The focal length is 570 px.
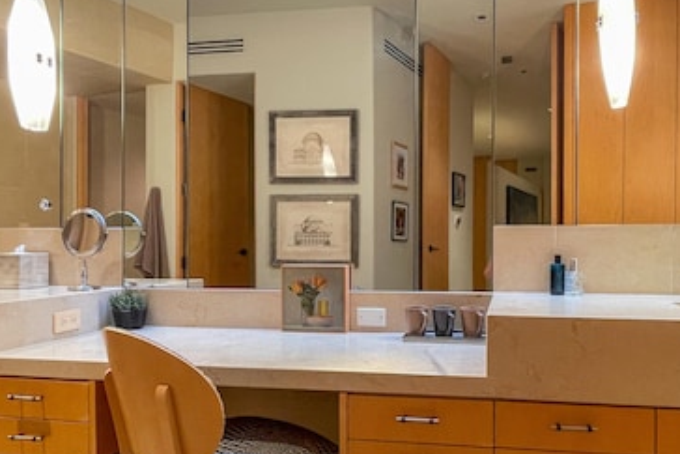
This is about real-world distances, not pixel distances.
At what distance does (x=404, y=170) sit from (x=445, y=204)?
190 millimetres

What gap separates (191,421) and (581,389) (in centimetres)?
88

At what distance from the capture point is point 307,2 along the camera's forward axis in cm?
218

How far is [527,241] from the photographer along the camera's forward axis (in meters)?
1.92

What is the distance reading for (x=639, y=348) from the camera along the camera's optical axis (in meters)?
1.22

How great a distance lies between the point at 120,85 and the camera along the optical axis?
7.93 ft

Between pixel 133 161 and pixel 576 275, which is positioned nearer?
pixel 576 275

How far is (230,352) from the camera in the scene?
171 centimetres

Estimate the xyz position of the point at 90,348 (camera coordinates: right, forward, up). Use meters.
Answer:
(-0.75, 1.81, -0.37)

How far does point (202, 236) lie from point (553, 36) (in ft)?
4.84

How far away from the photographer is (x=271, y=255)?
2.16 metres

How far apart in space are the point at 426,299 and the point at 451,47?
90cm

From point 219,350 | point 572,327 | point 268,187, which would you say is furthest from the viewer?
point 268,187

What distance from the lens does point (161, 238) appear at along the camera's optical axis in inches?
90.8

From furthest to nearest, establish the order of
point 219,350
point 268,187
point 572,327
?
point 268,187
point 219,350
point 572,327

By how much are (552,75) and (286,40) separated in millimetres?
972

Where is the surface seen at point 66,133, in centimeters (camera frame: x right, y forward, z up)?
(-109, 250, 37)

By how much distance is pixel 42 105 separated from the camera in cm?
253

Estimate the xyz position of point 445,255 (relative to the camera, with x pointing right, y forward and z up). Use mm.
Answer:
(380, 1996, -102)

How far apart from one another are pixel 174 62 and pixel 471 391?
5.65ft

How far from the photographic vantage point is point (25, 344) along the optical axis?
1.85 metres

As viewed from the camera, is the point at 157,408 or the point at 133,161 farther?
the point at 133,161

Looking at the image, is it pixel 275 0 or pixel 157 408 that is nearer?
pixel 157 408
